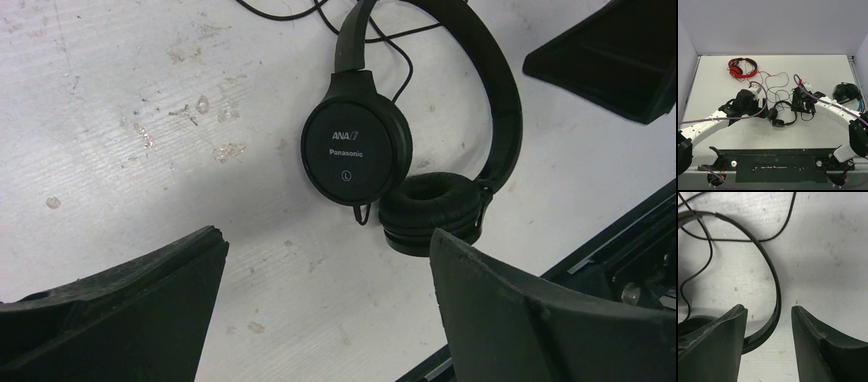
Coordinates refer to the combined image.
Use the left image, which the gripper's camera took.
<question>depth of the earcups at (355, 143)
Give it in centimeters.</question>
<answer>About 19.8 cm.</answer>
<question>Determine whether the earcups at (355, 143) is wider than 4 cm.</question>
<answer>Yep.</answer>
